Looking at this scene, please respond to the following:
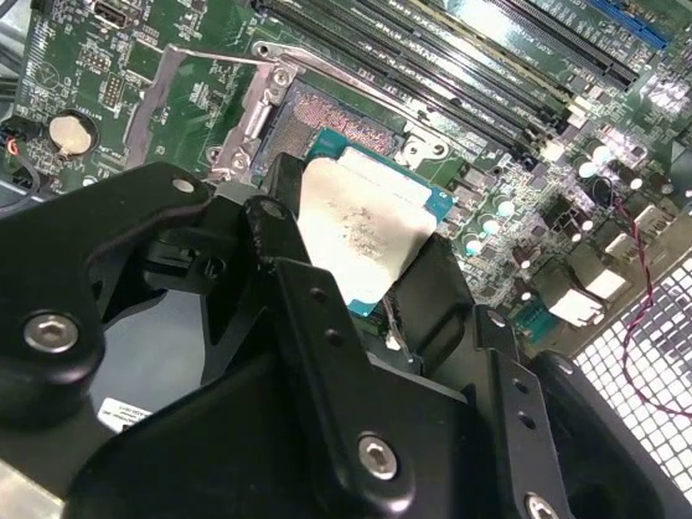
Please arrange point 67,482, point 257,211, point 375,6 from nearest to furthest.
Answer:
point 67,482
point 257,211
point 375,6

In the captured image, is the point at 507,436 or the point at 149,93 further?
the point at 149,93

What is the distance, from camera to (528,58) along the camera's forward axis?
0.709 feet

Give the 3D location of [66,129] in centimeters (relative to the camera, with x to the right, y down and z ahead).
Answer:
(-13.5, -6.2, 22.8)

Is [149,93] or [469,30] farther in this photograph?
[469,30]

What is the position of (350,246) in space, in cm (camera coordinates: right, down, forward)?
(0.1, -0.4, 14.4)

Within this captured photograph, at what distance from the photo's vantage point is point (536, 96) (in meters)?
0.224

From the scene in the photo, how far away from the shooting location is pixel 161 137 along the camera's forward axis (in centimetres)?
23.6

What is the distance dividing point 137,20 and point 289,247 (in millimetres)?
168

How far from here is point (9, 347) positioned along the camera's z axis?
0.055 m

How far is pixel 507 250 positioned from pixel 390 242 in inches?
5.79

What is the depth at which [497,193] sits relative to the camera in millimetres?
254

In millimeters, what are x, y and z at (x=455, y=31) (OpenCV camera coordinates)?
(47, -98, 209)

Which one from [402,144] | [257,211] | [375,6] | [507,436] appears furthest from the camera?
[402,144]

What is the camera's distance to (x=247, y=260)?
0.328ft

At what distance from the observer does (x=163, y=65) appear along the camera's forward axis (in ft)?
0.534

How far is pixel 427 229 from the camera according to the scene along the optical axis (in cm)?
14.8

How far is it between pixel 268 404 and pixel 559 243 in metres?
0.237

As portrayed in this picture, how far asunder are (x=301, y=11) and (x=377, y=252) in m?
0.120

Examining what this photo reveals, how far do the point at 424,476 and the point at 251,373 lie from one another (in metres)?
0.030

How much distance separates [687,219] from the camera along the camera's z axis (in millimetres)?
236

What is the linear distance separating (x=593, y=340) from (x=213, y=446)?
24.6cm

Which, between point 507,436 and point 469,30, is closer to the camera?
point 507,436
